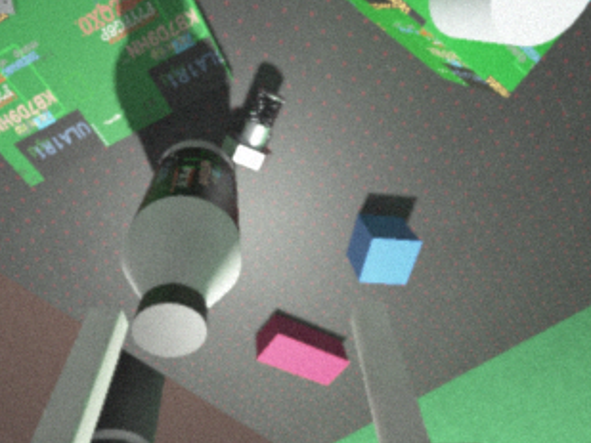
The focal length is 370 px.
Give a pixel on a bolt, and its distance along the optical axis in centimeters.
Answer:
(255, 132), 25.3 centimeters

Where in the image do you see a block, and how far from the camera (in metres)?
(383, 249), 0.300 metres

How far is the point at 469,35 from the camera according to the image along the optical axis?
0.17m

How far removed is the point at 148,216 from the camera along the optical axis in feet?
0.58

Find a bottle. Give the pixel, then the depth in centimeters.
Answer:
[182,247], 16.8 centimeters

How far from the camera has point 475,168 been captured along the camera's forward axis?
324mm

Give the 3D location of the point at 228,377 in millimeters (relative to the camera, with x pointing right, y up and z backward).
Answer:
(-74, -172, -406)

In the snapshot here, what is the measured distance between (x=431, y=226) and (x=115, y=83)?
279 mm

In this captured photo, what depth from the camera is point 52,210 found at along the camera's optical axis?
282 millimetres

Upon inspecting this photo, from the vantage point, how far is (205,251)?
0.17 metres

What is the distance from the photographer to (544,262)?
391mm

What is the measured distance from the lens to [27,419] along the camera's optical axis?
171.2 centimetres

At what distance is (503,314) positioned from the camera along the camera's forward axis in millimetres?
420

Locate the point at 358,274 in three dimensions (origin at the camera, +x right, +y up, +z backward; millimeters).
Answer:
(51, -44, -315)
